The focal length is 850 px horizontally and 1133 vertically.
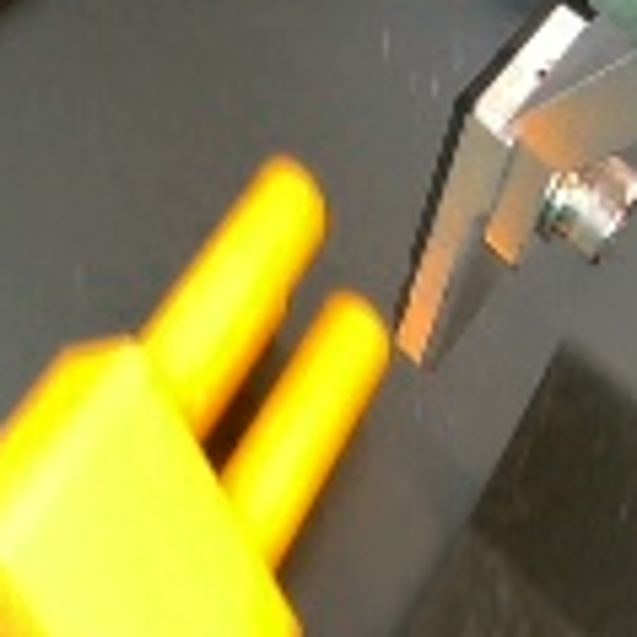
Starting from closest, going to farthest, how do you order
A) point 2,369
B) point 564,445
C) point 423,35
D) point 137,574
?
point 137,574 → point 564,445 → point 2,369 → point 423,35

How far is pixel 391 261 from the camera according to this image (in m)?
0.255

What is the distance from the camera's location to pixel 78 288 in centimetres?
24.2

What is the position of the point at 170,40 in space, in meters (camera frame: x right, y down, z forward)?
(-0.051, -0.073, 0.287)

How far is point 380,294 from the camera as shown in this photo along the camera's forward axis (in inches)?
9.83

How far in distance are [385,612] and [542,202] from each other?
0.115 m

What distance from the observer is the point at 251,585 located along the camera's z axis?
6.82 inches

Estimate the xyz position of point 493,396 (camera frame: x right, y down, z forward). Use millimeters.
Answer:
(46, 15, 238)

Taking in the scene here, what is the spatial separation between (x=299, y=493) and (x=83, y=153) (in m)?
0.121

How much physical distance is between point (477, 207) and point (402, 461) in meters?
0.113

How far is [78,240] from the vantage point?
0.249 m

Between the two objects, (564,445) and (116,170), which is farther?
(116,170)

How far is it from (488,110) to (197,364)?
0.082m

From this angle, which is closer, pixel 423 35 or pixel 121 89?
pixel 121 89

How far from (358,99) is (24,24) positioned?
12.0 centimetres

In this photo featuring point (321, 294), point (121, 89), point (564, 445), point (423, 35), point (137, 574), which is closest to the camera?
point (137, 574)

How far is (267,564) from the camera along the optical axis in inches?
7.34

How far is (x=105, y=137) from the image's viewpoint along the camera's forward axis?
0.267 m

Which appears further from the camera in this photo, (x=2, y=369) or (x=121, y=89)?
(x=121, y=89)

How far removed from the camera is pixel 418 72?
289mm

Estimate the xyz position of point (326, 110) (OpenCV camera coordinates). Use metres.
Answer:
(0.002, -0.051, 0.279)

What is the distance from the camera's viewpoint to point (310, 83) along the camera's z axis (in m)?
0.284

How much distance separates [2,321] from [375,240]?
11.1 centimetres
